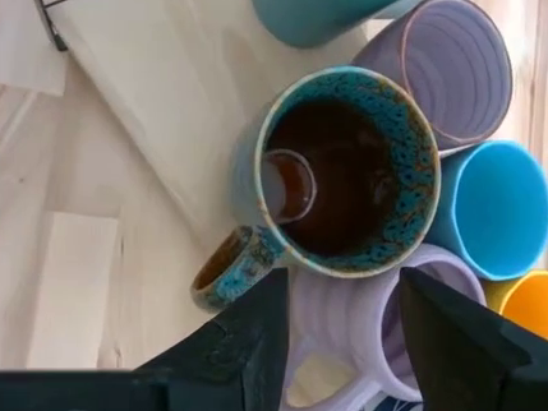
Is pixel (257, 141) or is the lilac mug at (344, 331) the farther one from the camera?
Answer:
The lilac mug at (344, 331)
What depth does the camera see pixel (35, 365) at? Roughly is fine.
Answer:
28 cm
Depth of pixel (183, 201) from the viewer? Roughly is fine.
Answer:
28 cm
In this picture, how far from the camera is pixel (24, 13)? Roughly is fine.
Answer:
29 cm
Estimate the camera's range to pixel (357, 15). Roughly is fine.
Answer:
25 cm
